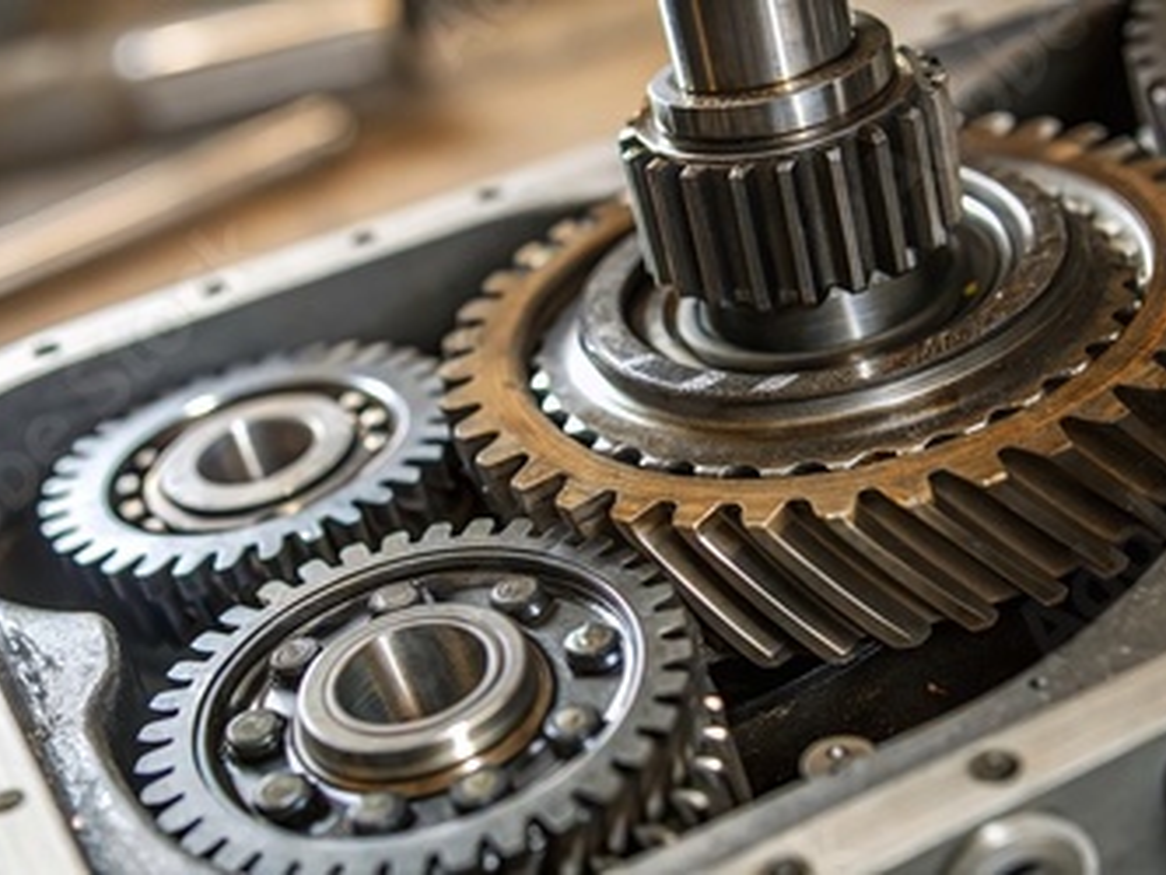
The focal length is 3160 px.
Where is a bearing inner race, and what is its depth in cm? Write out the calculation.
Pixel: (421, 698)
Opposite edges: (295, 733), (544, 666)
Size in pixels = √((544 - 295)² + (733 - 666)²) = 258 px
Actual size ≈ 5.3 cm
Depth = focal length · actual size / size in pixels = 3160 · 5.3 / 258 = 64.9 cm
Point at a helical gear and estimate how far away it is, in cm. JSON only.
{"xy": [933, 414], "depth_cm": 69.1}
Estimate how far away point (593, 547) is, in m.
0.69
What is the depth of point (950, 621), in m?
0.69
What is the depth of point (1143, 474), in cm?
67.9
